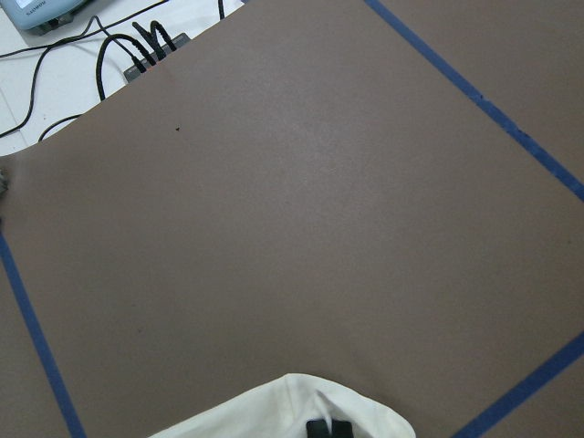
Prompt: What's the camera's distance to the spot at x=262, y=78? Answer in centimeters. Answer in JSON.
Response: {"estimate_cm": 38.4}

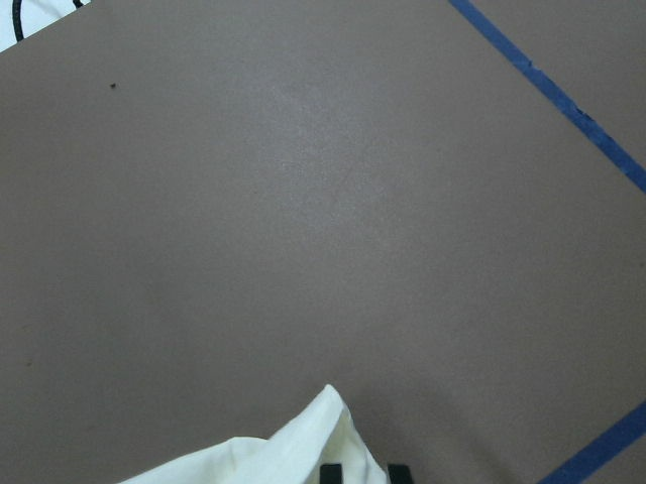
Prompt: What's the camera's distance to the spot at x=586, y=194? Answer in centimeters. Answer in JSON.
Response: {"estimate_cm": 24.7}

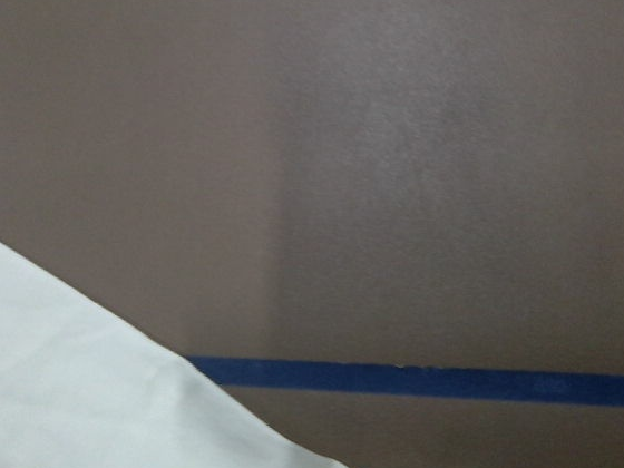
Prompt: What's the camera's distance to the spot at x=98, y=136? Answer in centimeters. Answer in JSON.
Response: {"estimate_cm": 22.2}

